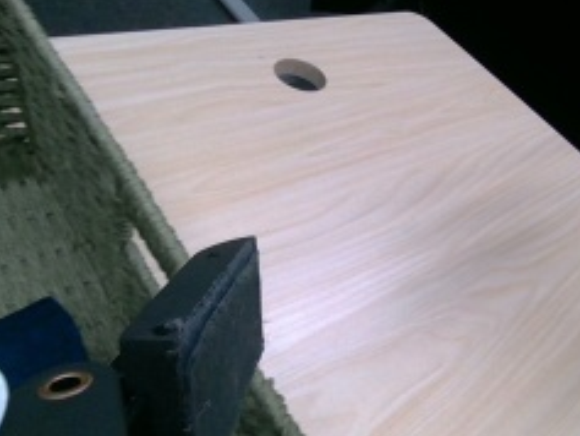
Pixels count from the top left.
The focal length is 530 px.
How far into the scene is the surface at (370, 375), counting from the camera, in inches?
12.2 in
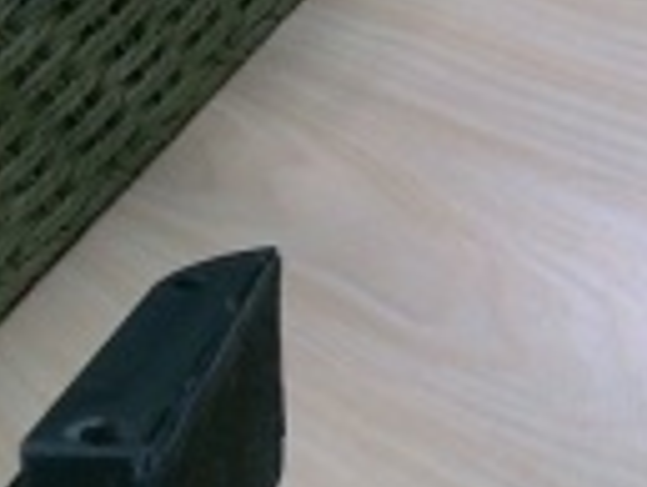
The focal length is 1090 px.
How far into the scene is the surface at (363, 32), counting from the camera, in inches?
15.0 in
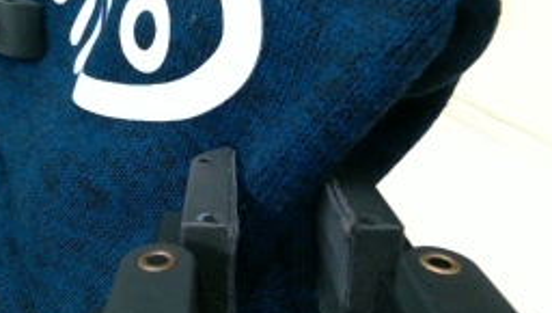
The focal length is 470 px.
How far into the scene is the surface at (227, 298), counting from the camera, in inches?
2.9 in
